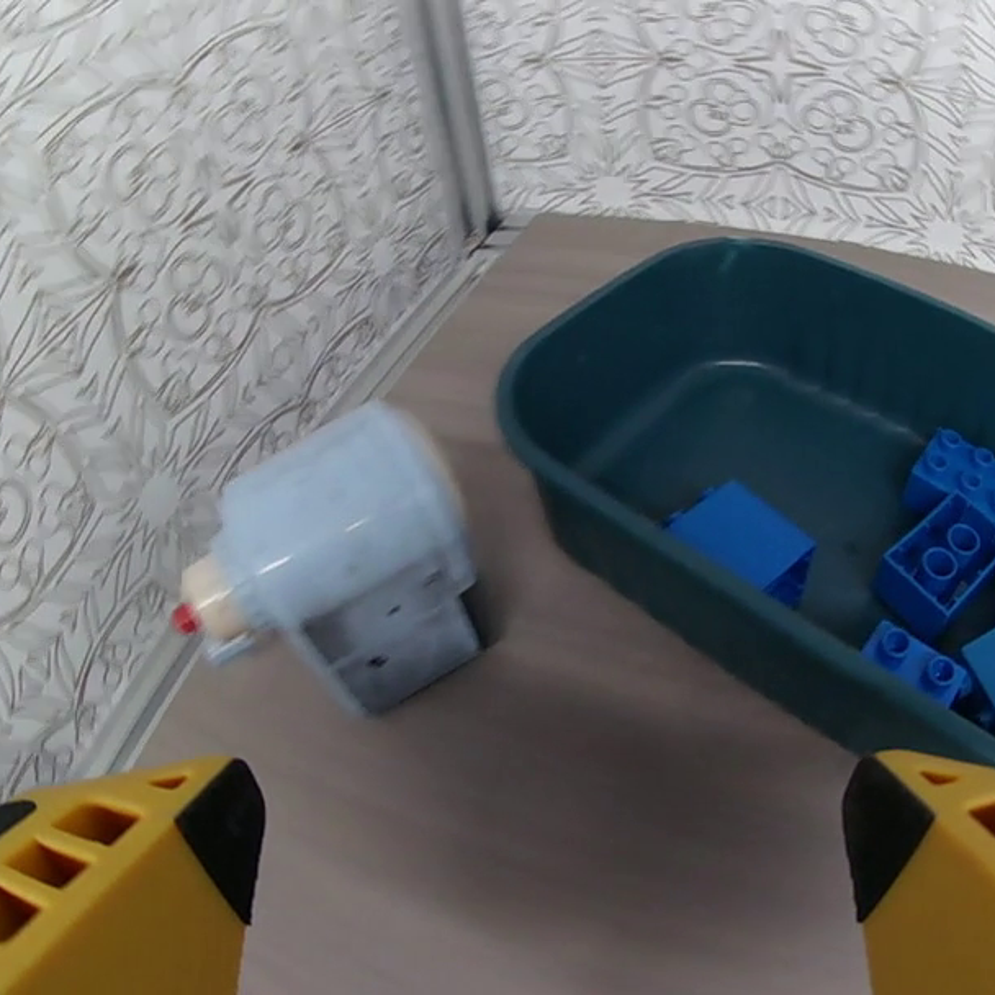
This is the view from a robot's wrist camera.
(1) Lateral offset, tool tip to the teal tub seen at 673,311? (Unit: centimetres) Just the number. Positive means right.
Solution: +6
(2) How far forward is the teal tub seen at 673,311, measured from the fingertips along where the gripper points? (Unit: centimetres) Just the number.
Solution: 23
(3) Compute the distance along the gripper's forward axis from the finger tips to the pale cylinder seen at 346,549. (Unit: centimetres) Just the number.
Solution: 9
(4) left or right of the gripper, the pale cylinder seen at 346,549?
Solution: left
